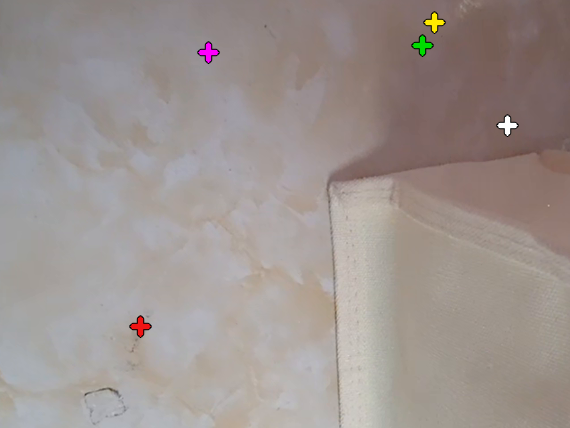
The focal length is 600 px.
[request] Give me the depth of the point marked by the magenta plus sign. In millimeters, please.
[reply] 219 mm
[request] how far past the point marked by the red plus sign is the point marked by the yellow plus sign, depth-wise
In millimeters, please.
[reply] 48 mm
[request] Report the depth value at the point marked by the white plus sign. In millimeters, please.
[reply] 284 mm
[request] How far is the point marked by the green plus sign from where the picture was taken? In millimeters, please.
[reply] 259 mm
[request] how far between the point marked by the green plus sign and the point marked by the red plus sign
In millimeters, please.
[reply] 156 mm
